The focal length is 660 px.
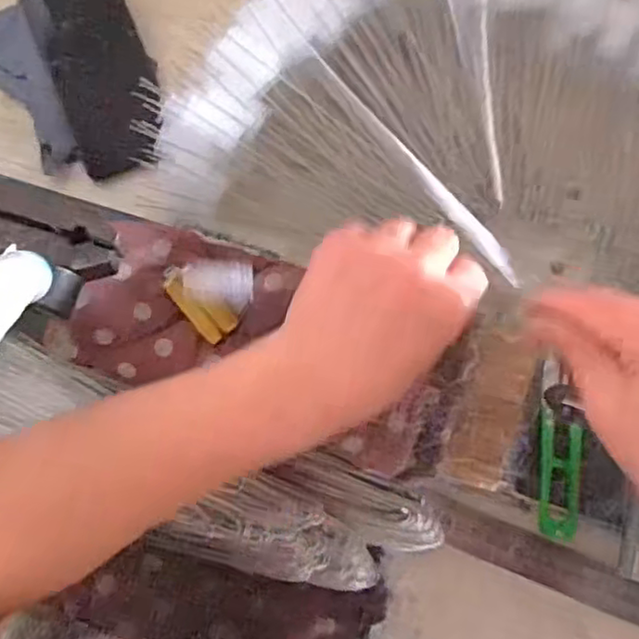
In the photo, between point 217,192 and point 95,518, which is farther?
point 217,192

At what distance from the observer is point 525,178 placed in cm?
51.5

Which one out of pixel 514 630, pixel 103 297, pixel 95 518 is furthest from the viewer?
pixel 514 630

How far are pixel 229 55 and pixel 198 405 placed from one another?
254 millimetres

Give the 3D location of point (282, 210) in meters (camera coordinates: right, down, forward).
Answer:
(-0.030, -0.080, 0.467)

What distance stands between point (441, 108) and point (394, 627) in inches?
13.96

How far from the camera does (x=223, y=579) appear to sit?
0.427 m

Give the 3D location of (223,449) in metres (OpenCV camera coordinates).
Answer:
(-0.048, 0.059, 0.307)

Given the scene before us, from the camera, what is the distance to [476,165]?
1.643 ft

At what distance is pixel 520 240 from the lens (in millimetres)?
516

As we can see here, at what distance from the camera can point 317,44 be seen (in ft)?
1.460

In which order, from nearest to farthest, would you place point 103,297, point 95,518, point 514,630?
point 95,518
point 103,297
point 514,630

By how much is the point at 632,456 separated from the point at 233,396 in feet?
0.564

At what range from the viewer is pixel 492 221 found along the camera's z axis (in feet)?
1.680

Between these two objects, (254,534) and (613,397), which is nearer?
(613,397)

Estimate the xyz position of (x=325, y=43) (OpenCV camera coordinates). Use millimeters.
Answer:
(1, -192, 447)

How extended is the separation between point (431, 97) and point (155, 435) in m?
0.320

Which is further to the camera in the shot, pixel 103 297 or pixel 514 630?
pixel 514 630

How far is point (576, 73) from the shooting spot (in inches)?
19.81

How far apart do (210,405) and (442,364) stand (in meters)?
0.172

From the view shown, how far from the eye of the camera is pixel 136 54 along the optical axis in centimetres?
49.2

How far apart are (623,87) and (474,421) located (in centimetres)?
27.5

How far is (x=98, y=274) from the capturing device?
0.317m
